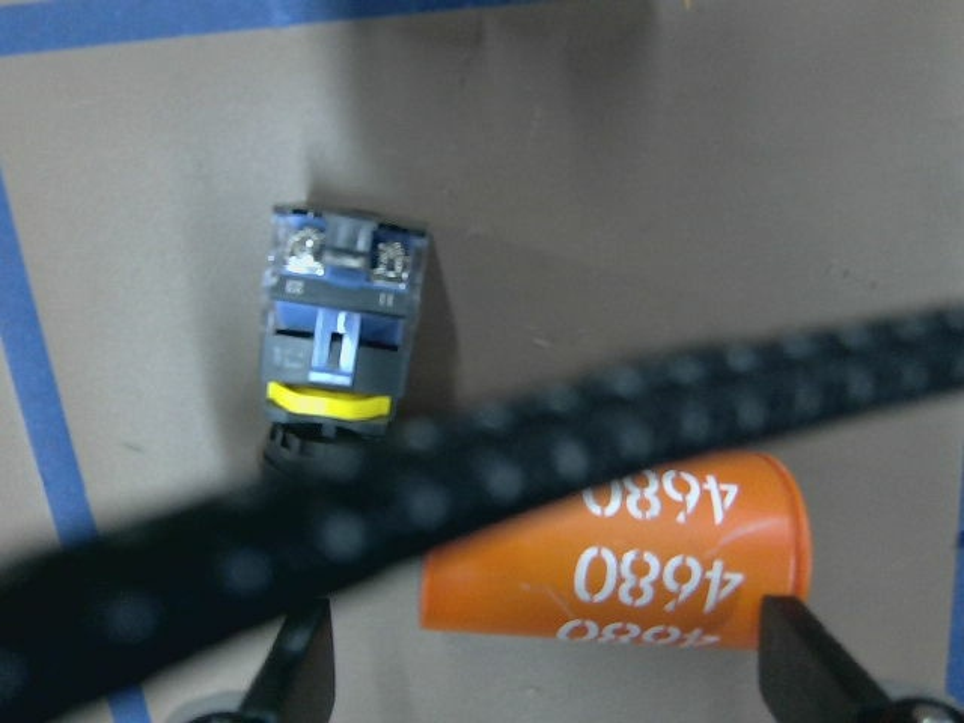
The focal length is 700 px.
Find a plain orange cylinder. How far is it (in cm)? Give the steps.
Pixel: (668, 556)
Opposite edges: (437, 549), (809, 549)
Size in pixels = 809 − 437 = 372 px
Real size ≈ 7.9 cm
Distance = focal length × real size ÷ size in pixels = 700 × 7.9 ÷ 372 = 14.9 cm
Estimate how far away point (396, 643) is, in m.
0.194
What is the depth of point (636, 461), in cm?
16.4
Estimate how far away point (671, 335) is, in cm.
17.8
